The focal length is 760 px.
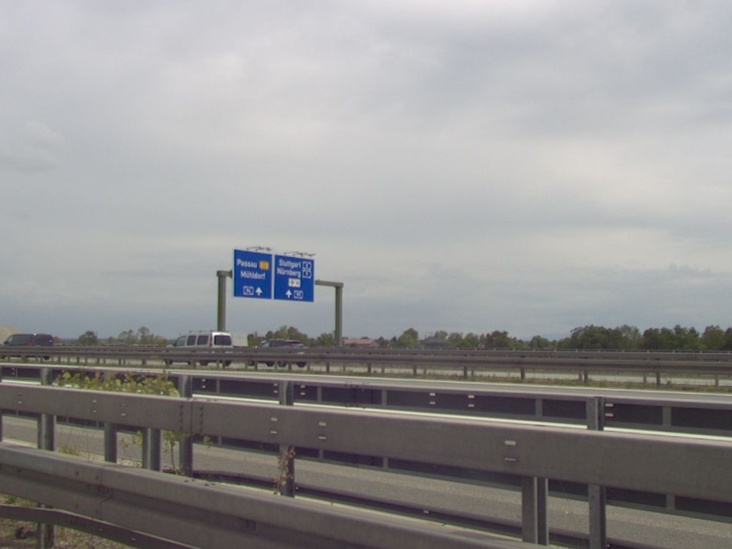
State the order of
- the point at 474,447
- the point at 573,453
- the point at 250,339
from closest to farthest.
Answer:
the point at 573,453 → the point at 474,447 → the point at 250,339

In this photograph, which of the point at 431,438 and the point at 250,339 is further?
the point at 250,339

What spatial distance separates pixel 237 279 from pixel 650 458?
5588cm

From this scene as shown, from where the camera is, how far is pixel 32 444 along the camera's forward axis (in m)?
11.2

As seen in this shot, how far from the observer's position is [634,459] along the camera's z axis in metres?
9.45

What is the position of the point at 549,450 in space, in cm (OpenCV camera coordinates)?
(246, 231, 1015)

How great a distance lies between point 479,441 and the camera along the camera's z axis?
10.8 metres

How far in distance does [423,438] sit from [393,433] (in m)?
0.71

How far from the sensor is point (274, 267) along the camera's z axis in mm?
66791

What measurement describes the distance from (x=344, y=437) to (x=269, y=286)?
55.2m

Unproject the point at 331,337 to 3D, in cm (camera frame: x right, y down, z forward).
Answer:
(-339, 599, 7342)

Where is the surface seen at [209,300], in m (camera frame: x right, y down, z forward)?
(-13.16, 2.11, 62.98)

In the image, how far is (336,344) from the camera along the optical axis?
7316cm

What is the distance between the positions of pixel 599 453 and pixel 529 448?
943 mm

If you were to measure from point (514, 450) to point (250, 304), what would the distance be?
55.5 m

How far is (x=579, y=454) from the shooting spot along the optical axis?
9771 mm

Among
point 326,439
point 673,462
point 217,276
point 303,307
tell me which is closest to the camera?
point 673,462

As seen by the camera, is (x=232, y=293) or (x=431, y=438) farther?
(x=232, y=293)

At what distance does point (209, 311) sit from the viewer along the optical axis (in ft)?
203

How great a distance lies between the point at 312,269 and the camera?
70640 millimetres

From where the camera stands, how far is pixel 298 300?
6887 centimetres

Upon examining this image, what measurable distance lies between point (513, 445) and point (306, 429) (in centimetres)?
365

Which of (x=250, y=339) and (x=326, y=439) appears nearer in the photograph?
(x=326, y=439)
